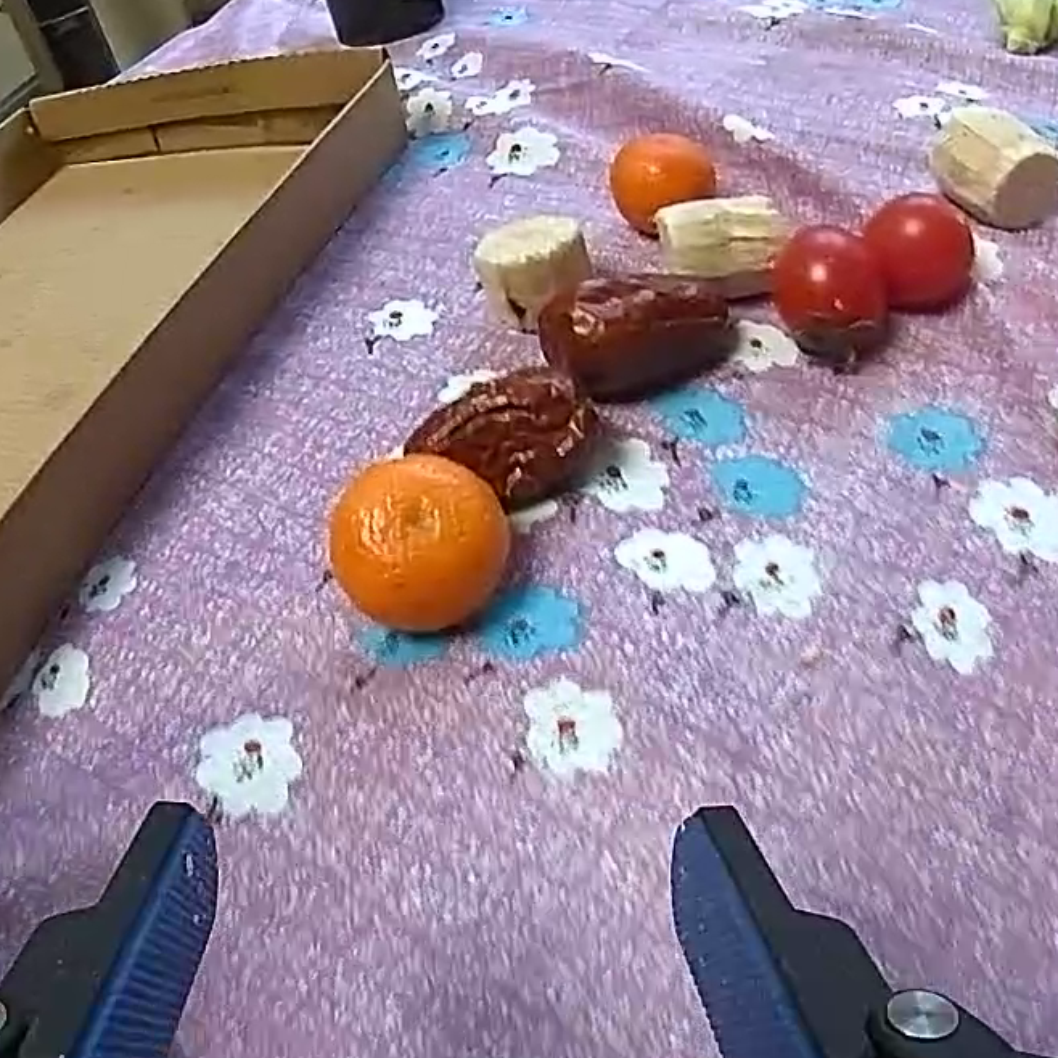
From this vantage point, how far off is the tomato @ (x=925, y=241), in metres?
0.222 m

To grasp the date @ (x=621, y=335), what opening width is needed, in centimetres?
2.9 cm

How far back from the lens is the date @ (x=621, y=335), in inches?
9.0 in

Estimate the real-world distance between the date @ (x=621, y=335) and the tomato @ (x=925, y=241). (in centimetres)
8.6 cm

